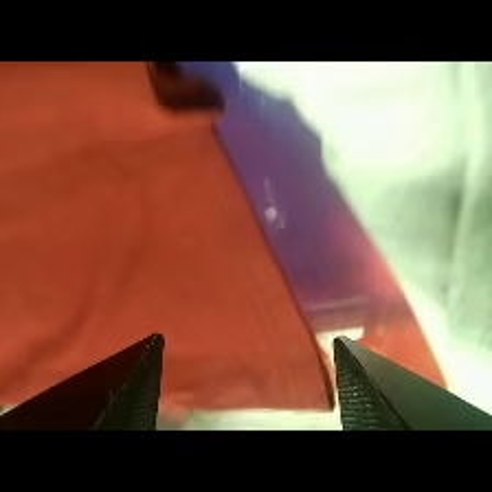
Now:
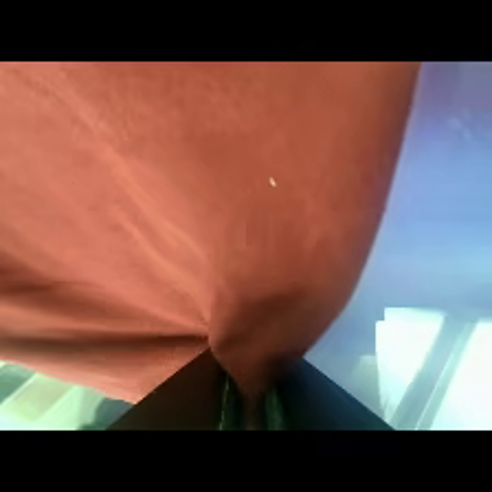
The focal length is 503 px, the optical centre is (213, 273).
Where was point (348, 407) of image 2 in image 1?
on the gripper
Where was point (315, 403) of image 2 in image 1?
on the gripper
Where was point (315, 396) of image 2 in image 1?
on the gripper
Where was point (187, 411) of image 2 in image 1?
on the gripper
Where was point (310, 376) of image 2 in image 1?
on the gripper
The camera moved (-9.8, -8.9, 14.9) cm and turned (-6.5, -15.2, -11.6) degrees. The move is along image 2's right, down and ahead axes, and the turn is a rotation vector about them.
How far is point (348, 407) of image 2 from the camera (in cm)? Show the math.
Same point in image 1: it moves with the camera, so can't triangulate
Depth ≈ 10.9 cm
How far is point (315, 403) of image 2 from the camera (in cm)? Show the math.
Same point in image 1: it moves with the camera, so can't triangulate
Depth ≈ 11.1 cm
